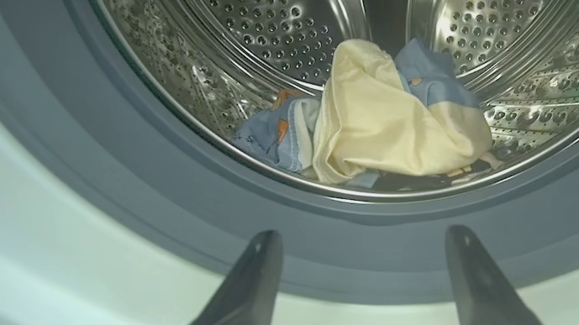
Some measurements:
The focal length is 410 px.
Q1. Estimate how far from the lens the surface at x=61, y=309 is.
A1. Looks like 0.217 meters.

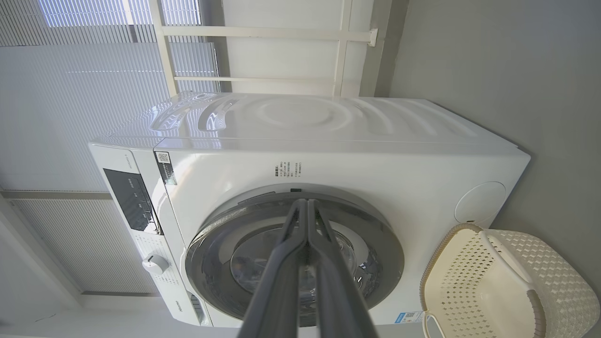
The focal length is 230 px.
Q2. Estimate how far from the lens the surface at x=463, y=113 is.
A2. Looks like 0.588 meters.

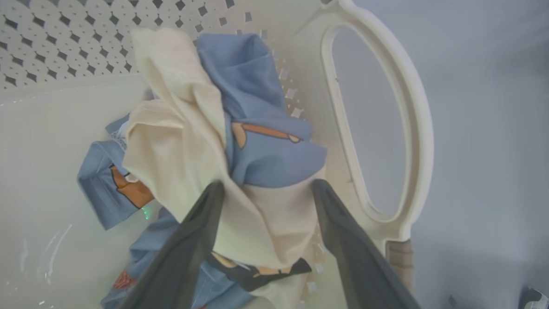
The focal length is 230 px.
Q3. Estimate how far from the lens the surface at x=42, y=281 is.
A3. Looks like 0.164 meters.

